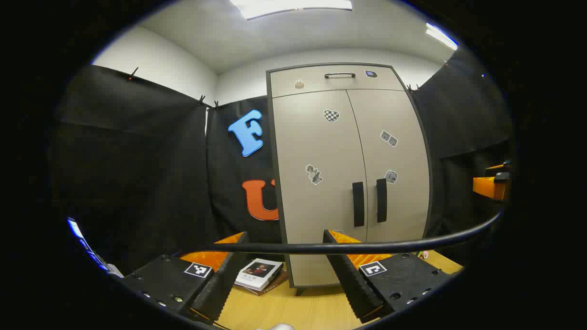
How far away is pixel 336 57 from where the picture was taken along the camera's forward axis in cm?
146.1

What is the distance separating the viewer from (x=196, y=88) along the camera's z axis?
121.1 cm

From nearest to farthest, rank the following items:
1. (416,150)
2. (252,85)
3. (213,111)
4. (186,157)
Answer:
(416,150) < (186,157) < (213,111) < (252,85)

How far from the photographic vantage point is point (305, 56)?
1496mm

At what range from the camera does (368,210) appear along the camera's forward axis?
39.7 cm

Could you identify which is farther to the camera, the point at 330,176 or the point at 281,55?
the point at 281,55

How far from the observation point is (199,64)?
1180 mm

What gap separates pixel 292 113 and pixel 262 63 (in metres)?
1.72

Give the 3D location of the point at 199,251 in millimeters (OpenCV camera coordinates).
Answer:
(-60, 64, 70)

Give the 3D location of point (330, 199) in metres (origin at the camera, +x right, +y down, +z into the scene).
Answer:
(0.105, 0.110, 0.414)

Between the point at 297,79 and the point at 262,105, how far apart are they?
0.66 meters

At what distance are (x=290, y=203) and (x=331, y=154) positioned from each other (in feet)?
0.65

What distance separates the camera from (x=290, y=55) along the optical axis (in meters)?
1.51

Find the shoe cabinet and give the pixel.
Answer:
(351, 168)

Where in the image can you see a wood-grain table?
(289, 307)

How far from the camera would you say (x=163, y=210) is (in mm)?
547

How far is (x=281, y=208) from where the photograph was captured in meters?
0.43

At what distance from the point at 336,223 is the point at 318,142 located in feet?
0.91

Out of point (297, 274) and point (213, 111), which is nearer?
point (297, 274)
